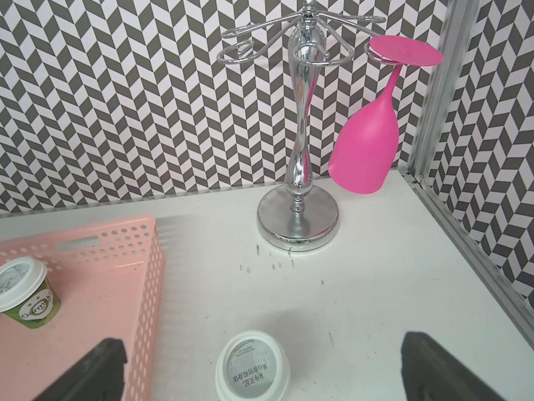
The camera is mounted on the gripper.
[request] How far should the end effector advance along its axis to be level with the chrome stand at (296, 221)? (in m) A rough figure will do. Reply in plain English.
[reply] Moving straight along its axis, the tool tip reaches the level of the chrome stand at (296, 221) after 0.35 m.
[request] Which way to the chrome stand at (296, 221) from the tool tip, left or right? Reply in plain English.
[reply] Aligning the TCP with the chrome stand at (296, 221) requires a shift to the right.
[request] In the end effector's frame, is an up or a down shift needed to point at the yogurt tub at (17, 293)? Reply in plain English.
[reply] In the gripper's frame, pointing straight at the yogurt tub at (17, 293) requires the gripper to move down.
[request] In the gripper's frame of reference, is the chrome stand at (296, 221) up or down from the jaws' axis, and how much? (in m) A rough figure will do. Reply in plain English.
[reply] For the arm to point straight at the chrome stand at (296, 221), its up/down shift in gripper coordinates is 0.19 m down.
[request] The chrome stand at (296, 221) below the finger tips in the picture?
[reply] No.
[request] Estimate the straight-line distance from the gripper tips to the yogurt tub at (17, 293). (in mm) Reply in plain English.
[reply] The yogurt tub at (17, 293) is located 398 mm from the end effector's fingertips.
